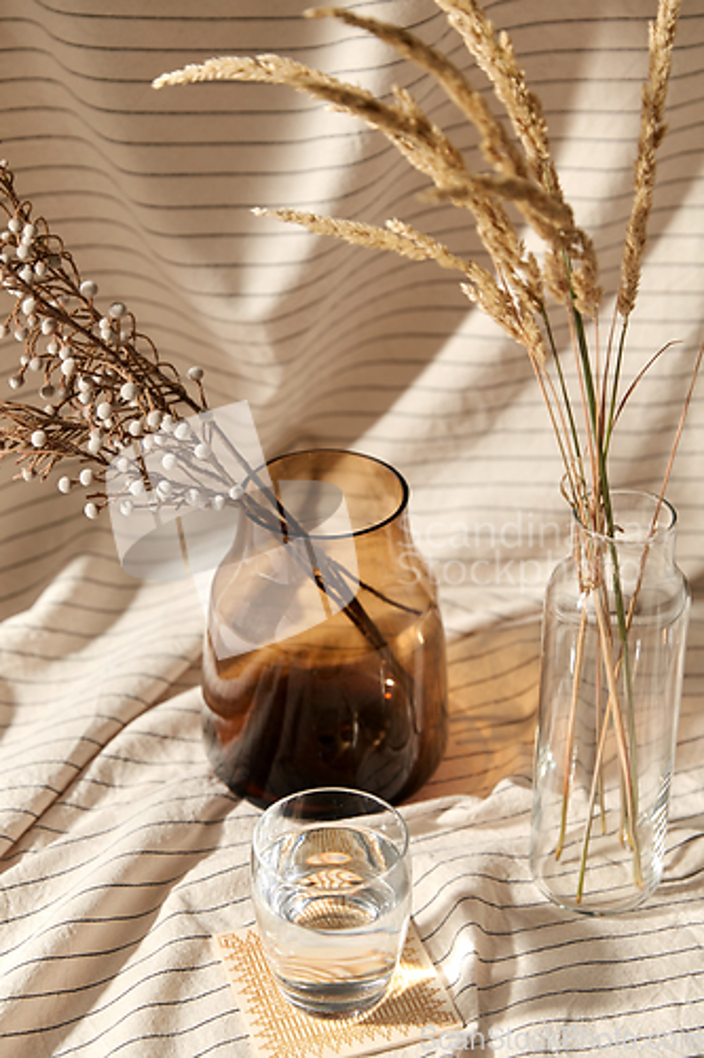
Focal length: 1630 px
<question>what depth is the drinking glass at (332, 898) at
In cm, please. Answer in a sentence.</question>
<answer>The image puts the drinking glass at (332, 898) at a depth of 80.7 centimetres.</answer>
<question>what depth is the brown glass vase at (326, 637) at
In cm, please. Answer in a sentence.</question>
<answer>The image puts the brown glass vase at (326, 637) at a depth of 85.1 centimetres.</answer>
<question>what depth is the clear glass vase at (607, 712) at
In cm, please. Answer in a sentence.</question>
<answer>The image puts the clear glass vase at (607, 712) at a depth of 79.9 centimetres.</answer>
